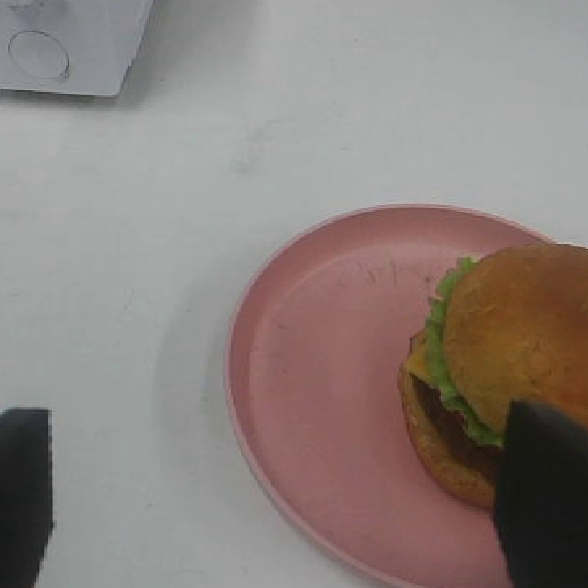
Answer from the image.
The left-right offset of the pink plate at x=317, y=383 with respect to the end effector is 1 inch right.
The forward offset of the pink plate at x=317, y=383 from the gripper's fingertips along the gripper's axis is 10 inches.
